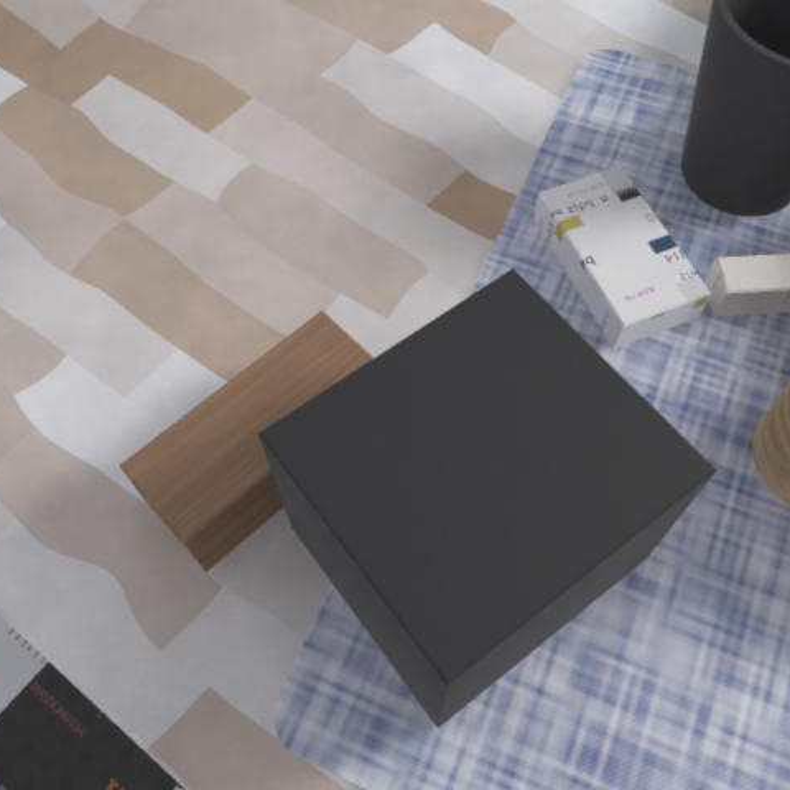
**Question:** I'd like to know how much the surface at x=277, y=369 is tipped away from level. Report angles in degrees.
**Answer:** 0

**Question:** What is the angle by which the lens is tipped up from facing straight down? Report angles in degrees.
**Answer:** 28

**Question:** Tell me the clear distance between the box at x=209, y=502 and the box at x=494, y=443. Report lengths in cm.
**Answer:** 1

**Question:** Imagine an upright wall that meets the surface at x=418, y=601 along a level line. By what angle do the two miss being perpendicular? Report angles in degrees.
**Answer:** 0

